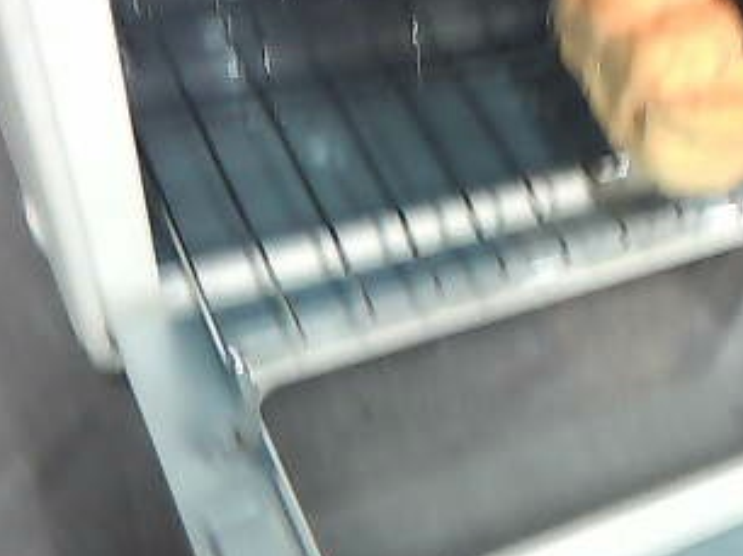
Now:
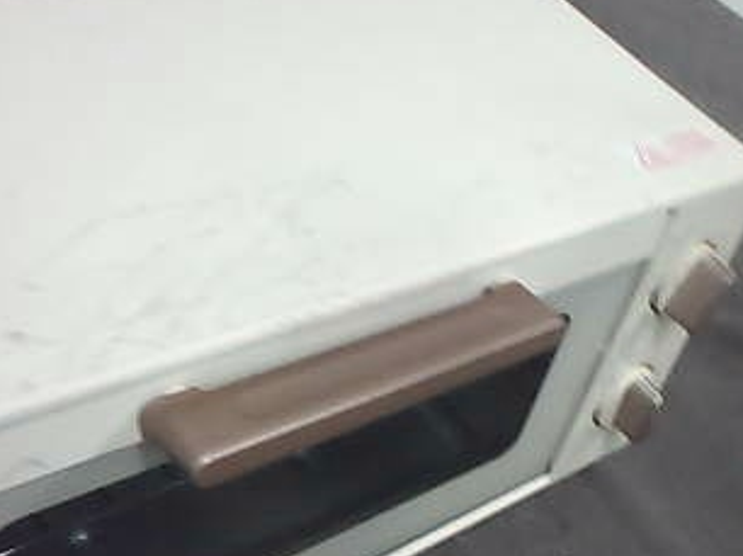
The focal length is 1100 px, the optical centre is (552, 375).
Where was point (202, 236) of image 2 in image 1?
out of view
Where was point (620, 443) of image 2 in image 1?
out of view
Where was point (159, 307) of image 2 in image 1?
out of view
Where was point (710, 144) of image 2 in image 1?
out of view
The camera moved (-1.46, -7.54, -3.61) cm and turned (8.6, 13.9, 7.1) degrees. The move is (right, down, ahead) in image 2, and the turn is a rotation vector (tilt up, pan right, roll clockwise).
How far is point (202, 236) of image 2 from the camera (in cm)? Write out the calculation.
Match in image 1: out of view, so can't triangulate
Depth ≈ 31.8 cm
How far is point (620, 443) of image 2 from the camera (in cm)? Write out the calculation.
Match in image 1: out of view, so can't triangulate
Depth ≈ 56.7 cm
